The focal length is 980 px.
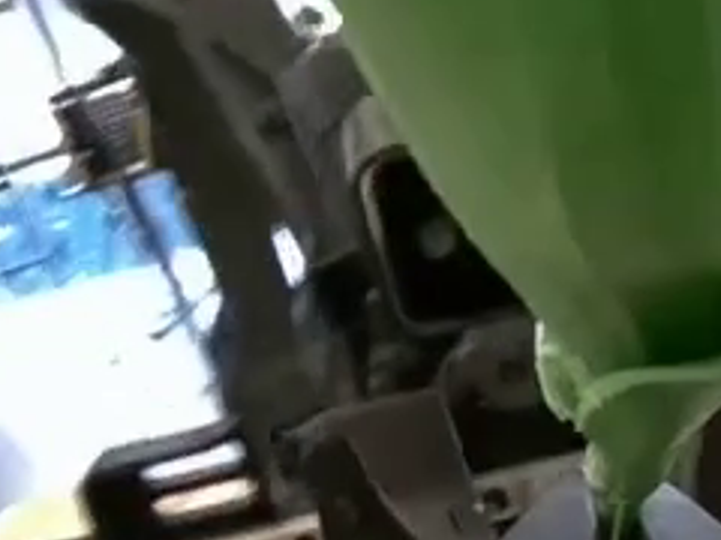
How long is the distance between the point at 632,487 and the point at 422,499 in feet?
0.344

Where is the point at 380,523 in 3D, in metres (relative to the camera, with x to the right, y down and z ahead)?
(0.004, 0.053, 0.201)

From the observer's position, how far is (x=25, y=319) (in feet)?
15.276

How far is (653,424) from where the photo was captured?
0.276ft

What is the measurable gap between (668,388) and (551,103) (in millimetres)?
27

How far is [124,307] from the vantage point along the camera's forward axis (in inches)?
184.24

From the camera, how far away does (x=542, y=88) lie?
71 mm

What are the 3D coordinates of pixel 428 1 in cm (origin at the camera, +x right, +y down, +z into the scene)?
(0.5, -1.9, 7.0)

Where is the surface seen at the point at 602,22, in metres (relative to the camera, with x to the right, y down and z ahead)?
(0.017, -0.017, 0.068)

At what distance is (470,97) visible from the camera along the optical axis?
0.074 meters

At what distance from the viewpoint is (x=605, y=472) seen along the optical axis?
91 mm

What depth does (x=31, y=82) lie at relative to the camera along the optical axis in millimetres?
4584

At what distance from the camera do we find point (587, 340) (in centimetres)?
8.5

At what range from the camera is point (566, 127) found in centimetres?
7.3
